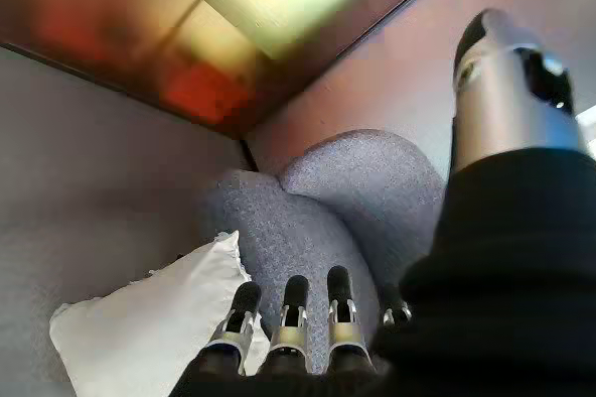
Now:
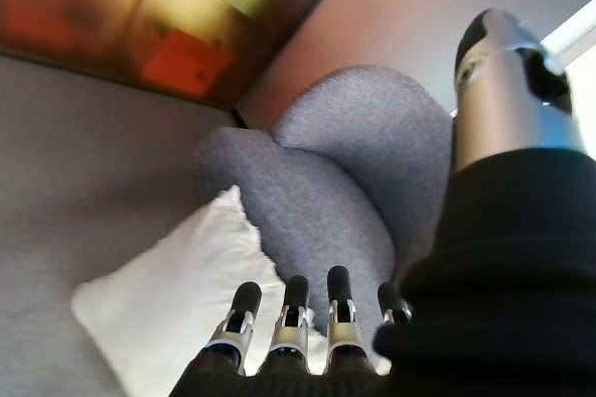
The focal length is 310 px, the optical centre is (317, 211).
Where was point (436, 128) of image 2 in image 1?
[434, 196]
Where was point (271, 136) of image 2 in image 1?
[278, 182]
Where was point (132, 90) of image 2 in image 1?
[150, 109]
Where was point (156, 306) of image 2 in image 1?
[136, 345]
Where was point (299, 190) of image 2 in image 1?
[297, 241]
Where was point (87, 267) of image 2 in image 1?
[71, 286]
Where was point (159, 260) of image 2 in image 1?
[148, 296]
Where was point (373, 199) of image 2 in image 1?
[364, 251]
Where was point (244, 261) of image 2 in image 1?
hidden
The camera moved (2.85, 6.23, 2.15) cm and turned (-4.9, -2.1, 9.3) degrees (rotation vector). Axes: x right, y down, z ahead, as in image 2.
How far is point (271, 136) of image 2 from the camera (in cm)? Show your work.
Same point in image 1: (278, 182)
Lens distortion: small
Without the rotation = (278, 182) rotated by (4.9, 2.1, -9.3) degrees = (283, 161)
Shift in y = 161 − 136 = 25 px
Pixels from centre = 161 − 211 = -50 px
Depth = (focal length × move down − pixels from centre × move ahead) / shift = (310 × 6.23 − (-50) × 2.15) / 25 = (1931.3 − (-107.5)) / 25 = 2038.8 / 25 = 81.6 cm
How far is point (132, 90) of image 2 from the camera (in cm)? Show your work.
Same point in image 1: (150, 109)
Lens distortion: small
Without the rotation = (150, 109) rotated by (4.9, 2.1, -9.3) degrees = (143, 109)
Shift in y = 109 − 90 = 19 px
Pixels from centre = 109 − 211 = -102 px
Depth = (focal length × move down − pixels from centre × move ahead) / shift = (310 × 6.23 − (-102) × 2.15) / 19 = (1931.3 − (-219.3)) / 19 = 2150.6 / 19 = 113.2 cm
